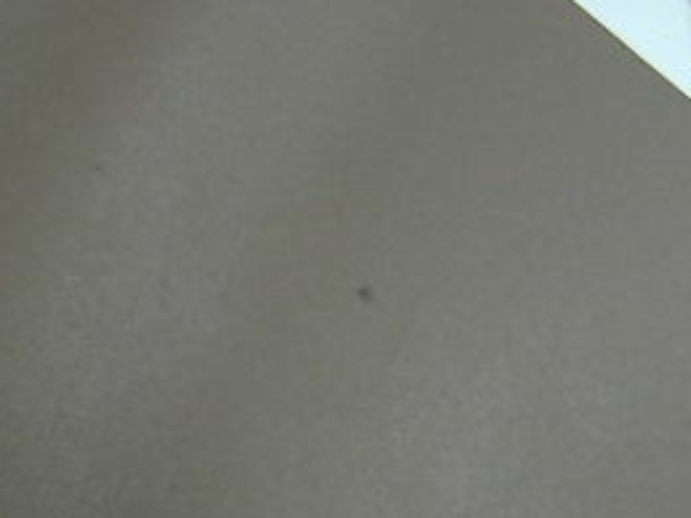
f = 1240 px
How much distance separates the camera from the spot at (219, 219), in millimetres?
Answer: about 248 millimetres
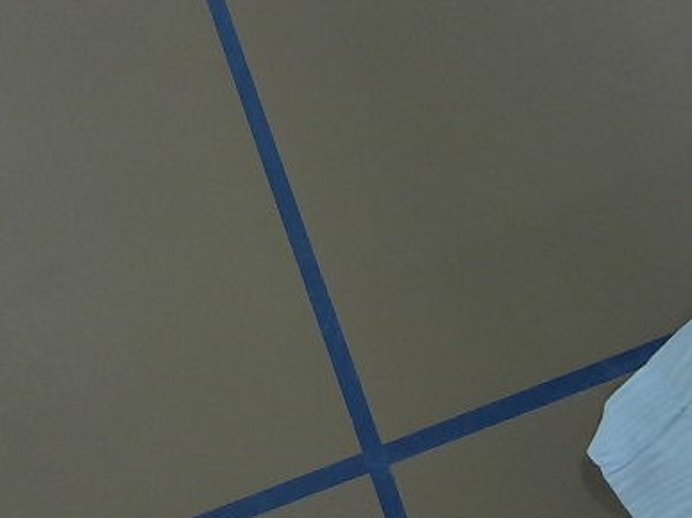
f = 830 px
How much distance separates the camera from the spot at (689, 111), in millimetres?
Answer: about 407 millimetres
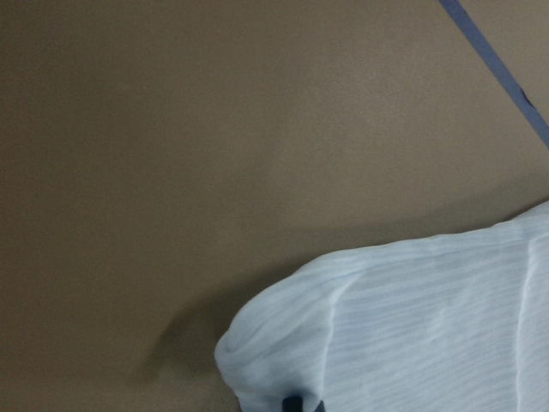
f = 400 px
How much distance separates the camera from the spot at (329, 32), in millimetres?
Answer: about 175 millimetres
